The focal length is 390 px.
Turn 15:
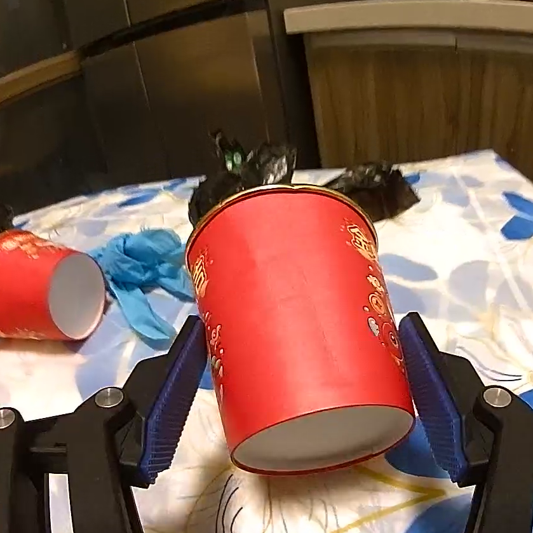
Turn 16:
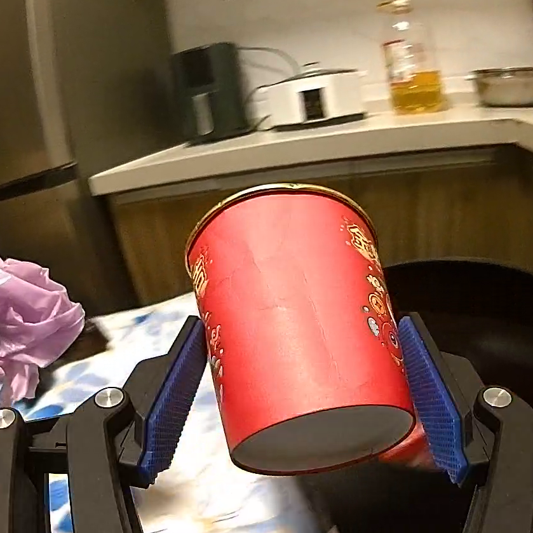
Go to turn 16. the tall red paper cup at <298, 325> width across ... 2.2 inches
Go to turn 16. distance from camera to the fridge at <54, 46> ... 28.8 inches
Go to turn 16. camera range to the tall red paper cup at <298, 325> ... 3.9 inches
